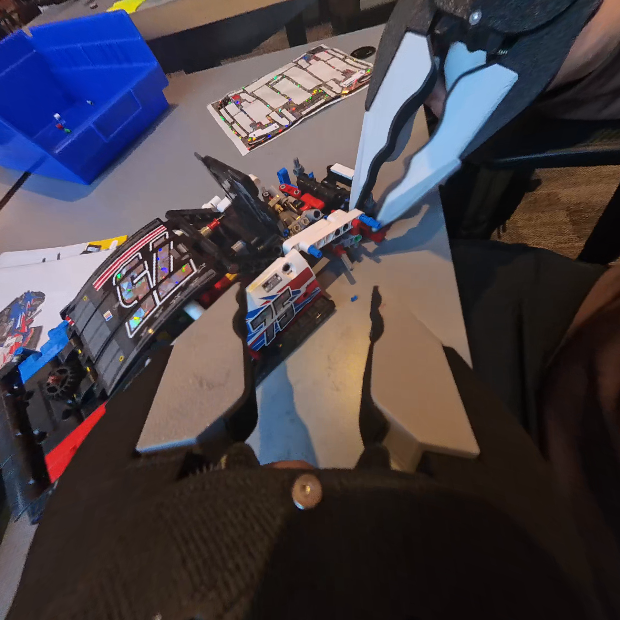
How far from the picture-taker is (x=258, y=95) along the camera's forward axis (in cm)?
36.6

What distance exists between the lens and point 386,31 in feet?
0.50

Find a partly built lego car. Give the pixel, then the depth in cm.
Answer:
(208,255), 15.5 cm

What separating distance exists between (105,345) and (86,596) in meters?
0.13

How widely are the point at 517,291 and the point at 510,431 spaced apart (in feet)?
0.80

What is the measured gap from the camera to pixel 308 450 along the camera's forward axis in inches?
6.11

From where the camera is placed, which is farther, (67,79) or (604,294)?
(67,79)

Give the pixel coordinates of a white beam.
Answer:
(322, 231)

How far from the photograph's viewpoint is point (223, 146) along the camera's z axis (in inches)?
12.94

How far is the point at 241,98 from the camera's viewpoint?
1.221ft

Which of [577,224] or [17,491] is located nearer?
[17,491]

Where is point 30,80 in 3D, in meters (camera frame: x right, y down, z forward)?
(-0.482, -0.395, 0.449)

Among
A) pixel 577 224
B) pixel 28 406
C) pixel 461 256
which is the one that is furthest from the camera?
pixel 577 224

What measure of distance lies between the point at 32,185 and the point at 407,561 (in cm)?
60.4

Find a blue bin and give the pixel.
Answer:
(84, 100)

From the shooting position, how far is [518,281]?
0.25m

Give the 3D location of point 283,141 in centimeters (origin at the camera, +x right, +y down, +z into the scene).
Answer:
(-3.1, -19.6, 30.4)

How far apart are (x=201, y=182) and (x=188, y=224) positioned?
6.87 inches

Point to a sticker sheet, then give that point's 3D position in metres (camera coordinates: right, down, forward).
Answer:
[292, 94], at (-0.024, -0.284, 0.343)

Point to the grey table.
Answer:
[407,300]

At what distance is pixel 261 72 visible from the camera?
39.7cm

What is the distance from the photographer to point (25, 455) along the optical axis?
14.4cm
